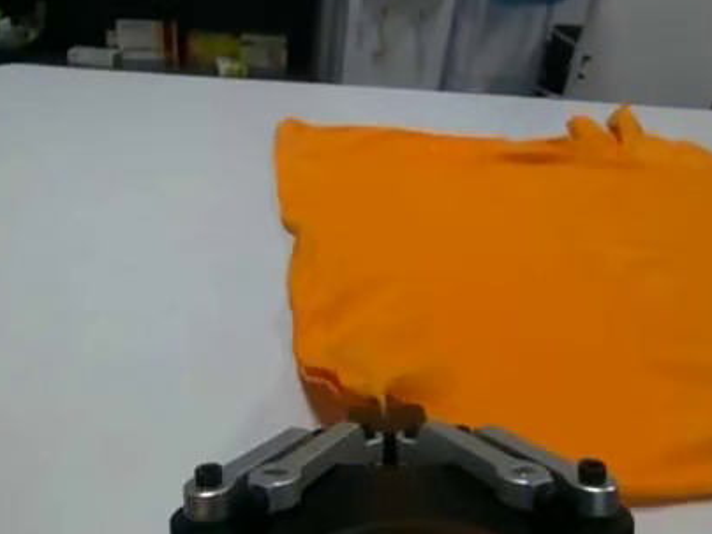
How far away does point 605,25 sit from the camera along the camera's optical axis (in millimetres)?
2034

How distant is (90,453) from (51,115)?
0.41m

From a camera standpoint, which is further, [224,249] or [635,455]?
[224,249]

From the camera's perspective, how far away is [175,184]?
18.71 inches

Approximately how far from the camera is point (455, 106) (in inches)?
27.68

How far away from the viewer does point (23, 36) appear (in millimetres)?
1652

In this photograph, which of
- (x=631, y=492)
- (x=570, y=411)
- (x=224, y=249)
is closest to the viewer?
(x=631, y=492)

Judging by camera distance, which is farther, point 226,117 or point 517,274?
point 226,117

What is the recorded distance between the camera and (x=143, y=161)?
50.0 cm

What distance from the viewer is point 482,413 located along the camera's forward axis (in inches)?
12.15

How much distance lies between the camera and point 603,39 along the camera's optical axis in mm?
2061

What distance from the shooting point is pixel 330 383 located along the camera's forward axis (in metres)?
0.31

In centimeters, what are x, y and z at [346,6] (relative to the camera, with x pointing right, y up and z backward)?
(-2.6, 70.1, -156.0)

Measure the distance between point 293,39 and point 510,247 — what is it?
1.67 metres

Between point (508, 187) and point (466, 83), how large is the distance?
167.7 centimetres

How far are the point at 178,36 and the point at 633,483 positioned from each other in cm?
187.1

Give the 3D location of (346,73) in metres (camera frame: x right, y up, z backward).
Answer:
(-0.028, 0.554, -1.661)

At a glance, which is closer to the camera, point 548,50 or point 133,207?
point 133,207

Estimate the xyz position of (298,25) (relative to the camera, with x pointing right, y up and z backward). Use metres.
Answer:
(-0.187, 0.787, -1.892)

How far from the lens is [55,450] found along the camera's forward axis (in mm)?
266

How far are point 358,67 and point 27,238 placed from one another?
55.05 inches

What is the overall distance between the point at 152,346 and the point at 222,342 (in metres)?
0.04

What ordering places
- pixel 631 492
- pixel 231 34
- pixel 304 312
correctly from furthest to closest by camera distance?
pixel 231 34
pixel 304 312
pixel 631 492
